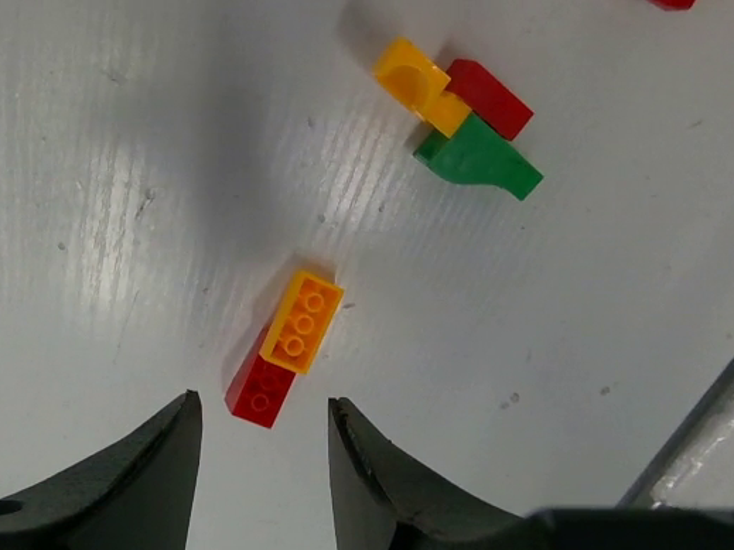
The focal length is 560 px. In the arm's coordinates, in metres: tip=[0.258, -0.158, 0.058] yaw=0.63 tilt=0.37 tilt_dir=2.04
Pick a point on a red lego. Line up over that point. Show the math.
Red lego: pixel (492, 102)
Going straight down, the gripper lands at: (260, 313)
Gap right in the image ≈ 0.065 m
Gap up in the image ≈ 0.072 m
Image right, in the arm's axes = (cos(yaw), sin(yaw)) = (cos(0.63), sin(0.63)) = (0.808, 0.589)
Image up, in the arm's axes = (-sin(yaw), cos(yaw)) = (-0.589, 0.808)
Move = gap right × image right + gap up × image up = 0.065 × (0.808, 0.589) + 0.072 × (-0.589, 0.808) = (0.010, 0.096) m
Target = tip + move = (0.258, -0.158) + (0.010, 0.096) = (0.268, -0.062) m
Distance to move = √(0.010² + 0.096²) = 0.097 m
Lined up to begin with (within 0.02 m)? 0.097 ≥ 0.02, so no
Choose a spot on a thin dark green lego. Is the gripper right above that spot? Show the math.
Thin dark green lego: pixel (477, 156)
Going straight down, the gripper lands at: (260, 313)
Gap right in the image ≈ 0.063 m
Gap up in the image ≈ 0.058 m
Image right, in the arm's axes = (cos(yaw), sin(yaw)) = (cos(0.63), sin(0.63)) = (0.808, 0.589)
Image up, in the arm's axes = (-sin(yaw), cos(yaw)) = (-0.589, 0.808)
Move = gap right × image right + gap up × image up = 0.063 × (0.808, 0.589) + 0.058 × (-0.589, 0.808) = (0.017, 0.084) m
Target = tip + move = (0.258, -0.158) + (0.017, 0.084) = (0.275, -0.074) m
Distance to move = √(0.017² + 0.084²) = 0.086 m
Lined up (within 0.02 m)? 0.086 ≥ 0.02, so no
